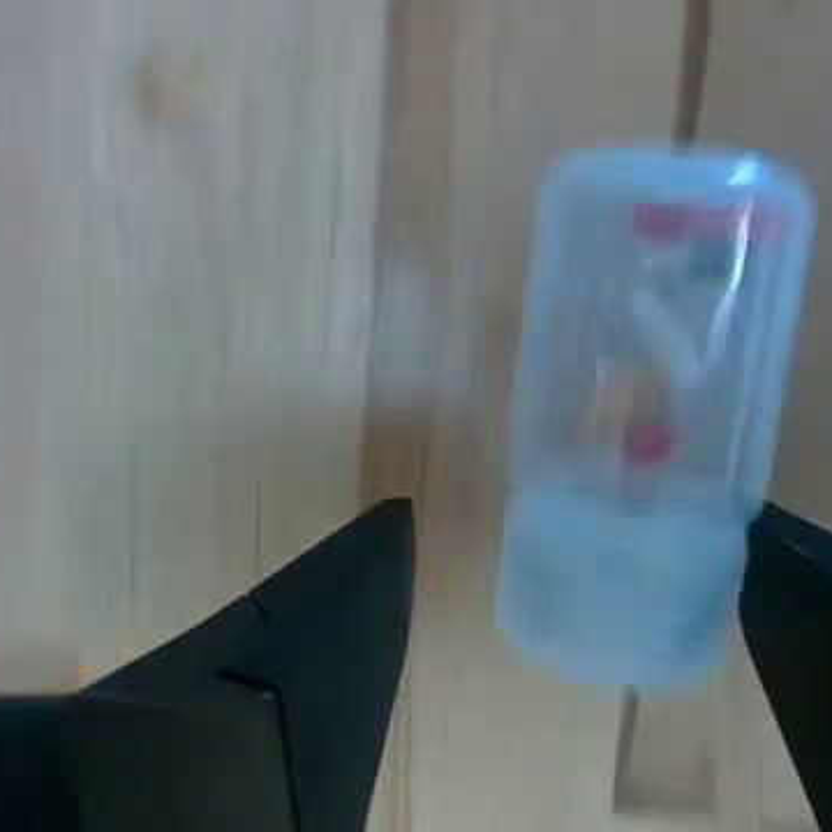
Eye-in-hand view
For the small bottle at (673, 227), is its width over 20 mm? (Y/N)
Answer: Y
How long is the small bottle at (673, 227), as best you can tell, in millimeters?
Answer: 78 mm end to end.
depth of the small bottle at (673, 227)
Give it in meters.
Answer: Its depth is about 0.11 m.
